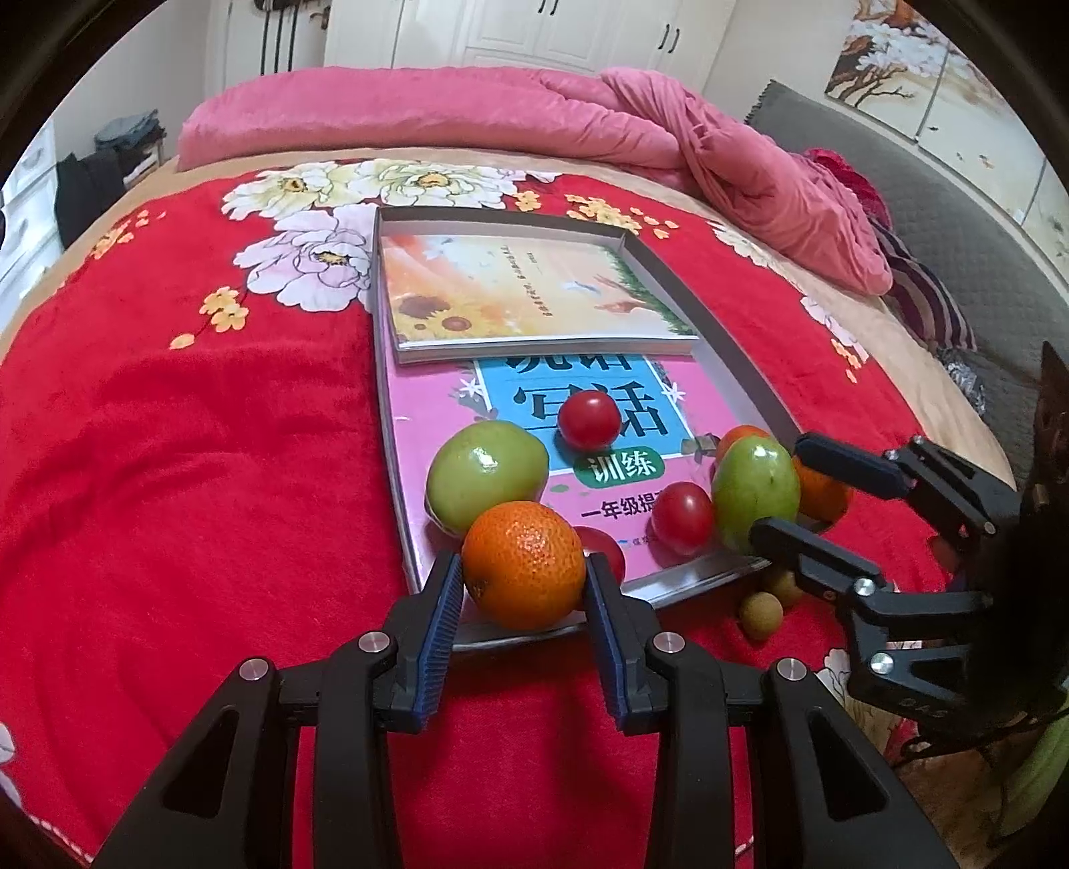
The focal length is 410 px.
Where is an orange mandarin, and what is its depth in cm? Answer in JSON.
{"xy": [525, 565], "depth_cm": 10.3}
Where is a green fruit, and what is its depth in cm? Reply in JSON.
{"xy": [486, 475], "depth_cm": 13.3}
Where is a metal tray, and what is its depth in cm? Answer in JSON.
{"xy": [749, 375], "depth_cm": 24.1}
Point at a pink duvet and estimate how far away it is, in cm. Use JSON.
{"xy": [602, 114], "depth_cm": 54.4}
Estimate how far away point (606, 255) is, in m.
0.321
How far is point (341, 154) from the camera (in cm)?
42.8
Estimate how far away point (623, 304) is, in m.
0.273
